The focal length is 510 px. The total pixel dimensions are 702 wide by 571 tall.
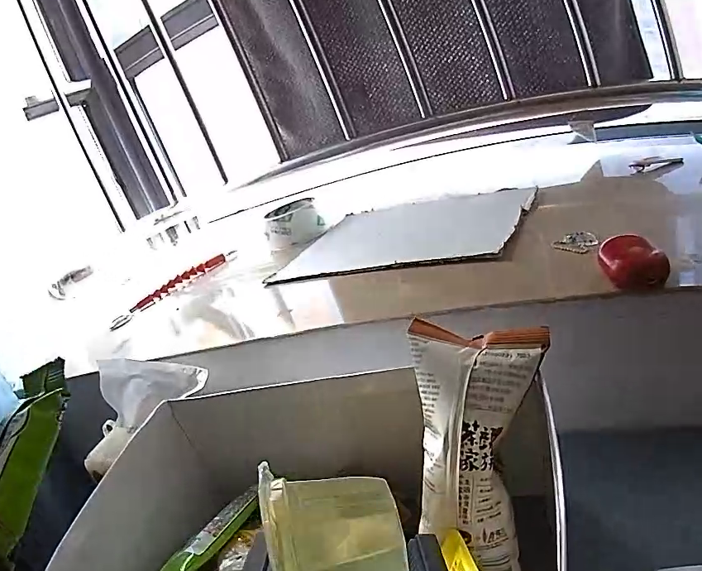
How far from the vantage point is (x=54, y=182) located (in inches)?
32.76

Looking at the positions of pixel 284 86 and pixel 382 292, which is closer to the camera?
pixel 382 292

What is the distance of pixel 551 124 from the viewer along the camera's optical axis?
0.694 meters

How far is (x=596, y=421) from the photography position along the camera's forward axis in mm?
361

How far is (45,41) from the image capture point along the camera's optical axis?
2.647ft

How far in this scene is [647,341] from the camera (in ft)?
1.045

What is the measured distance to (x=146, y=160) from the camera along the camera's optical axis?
3.365 ft

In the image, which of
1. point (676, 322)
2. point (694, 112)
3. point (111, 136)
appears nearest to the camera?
point (676, 322)

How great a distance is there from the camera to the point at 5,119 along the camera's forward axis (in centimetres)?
73.6

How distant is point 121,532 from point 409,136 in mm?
655

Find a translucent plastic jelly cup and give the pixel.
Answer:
(338, 547)

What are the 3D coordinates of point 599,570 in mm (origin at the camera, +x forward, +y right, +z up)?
(250, 157, -165)

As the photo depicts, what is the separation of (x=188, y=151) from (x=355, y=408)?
0.742 meters

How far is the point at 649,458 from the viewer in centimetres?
31.7

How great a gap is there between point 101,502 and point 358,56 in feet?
2.276

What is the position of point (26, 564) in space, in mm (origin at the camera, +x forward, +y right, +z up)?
(587, -517, -400)

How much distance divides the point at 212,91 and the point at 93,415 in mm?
575

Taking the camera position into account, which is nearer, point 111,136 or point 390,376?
point 390,376
